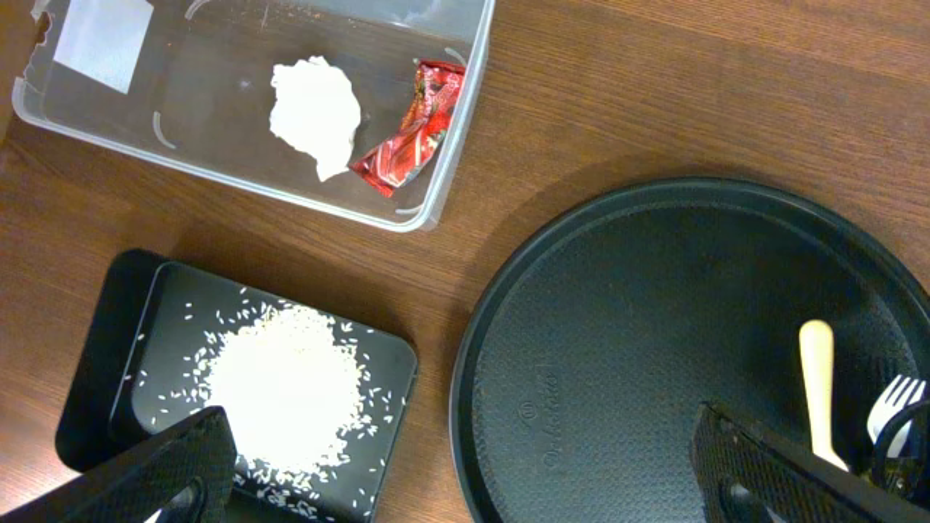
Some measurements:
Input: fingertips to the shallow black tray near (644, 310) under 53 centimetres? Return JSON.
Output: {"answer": true}
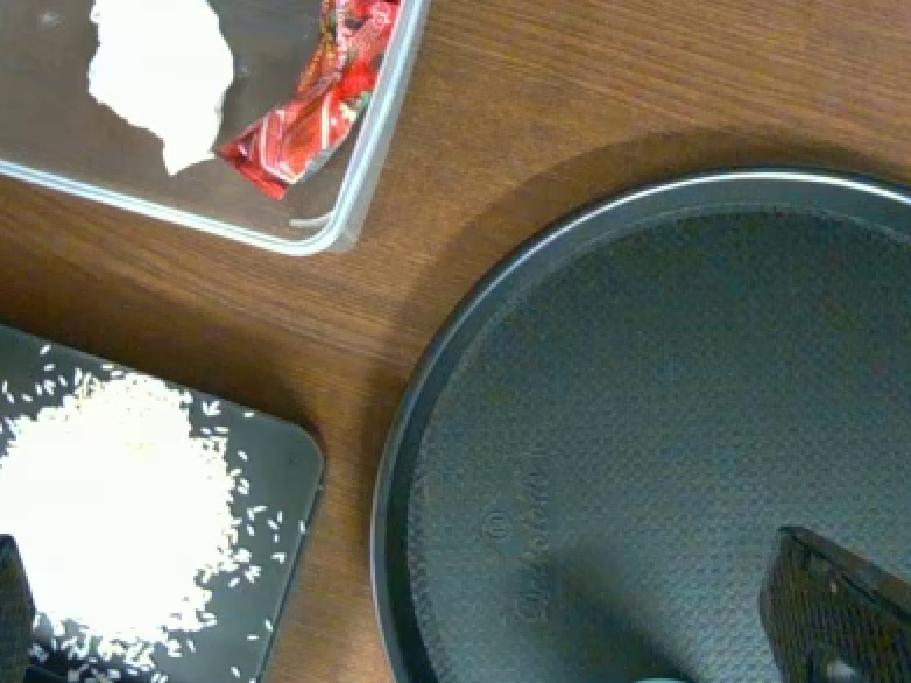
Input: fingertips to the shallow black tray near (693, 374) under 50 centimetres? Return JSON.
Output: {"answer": true}
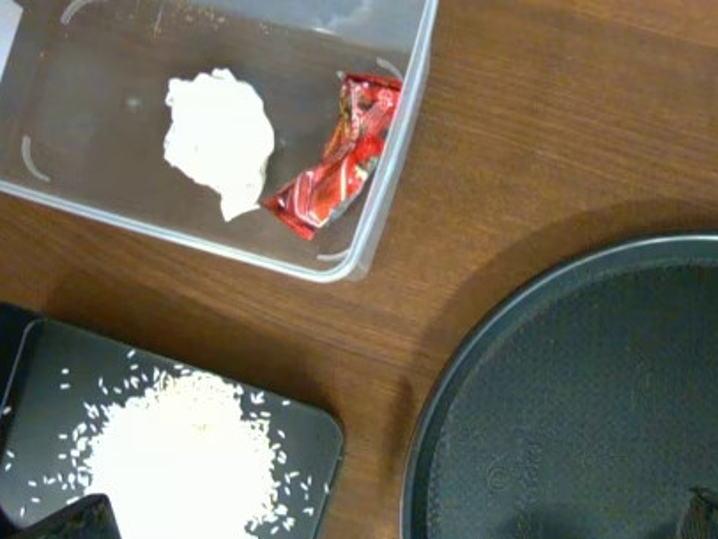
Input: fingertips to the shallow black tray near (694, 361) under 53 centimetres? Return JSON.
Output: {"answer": true}
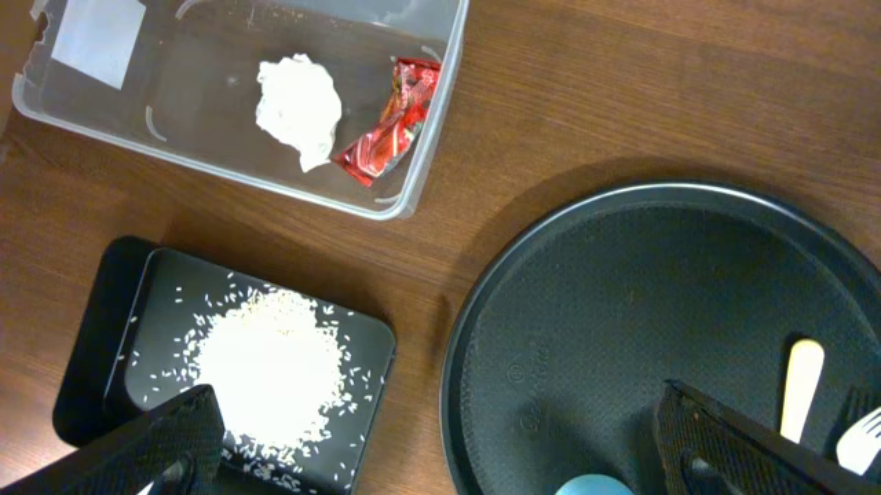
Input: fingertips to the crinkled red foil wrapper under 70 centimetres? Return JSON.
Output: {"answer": true}
